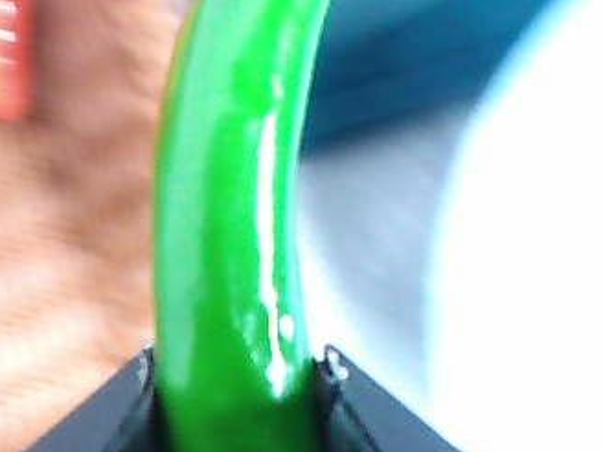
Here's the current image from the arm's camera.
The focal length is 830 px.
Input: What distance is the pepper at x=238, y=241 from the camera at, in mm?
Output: 106 mm
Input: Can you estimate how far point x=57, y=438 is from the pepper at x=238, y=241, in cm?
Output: 3.3 cm
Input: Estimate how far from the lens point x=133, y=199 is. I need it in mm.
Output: 243 mm
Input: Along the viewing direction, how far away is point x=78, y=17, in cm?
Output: 24.4 cm
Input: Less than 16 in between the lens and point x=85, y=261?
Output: Yes
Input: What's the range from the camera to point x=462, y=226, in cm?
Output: 33.5 cm
